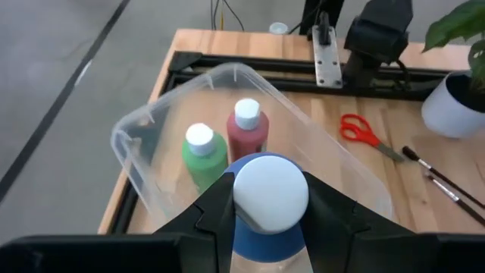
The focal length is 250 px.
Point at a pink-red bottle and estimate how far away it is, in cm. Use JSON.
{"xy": [248, 122], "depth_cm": 25.9}
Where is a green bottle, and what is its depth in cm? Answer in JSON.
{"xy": [204, 149], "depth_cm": 24.3}
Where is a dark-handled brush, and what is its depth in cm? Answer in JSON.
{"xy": [410, 154], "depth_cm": 40.7}
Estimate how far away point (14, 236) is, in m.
1.174
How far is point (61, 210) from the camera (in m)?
1.234
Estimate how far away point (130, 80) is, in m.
1.722
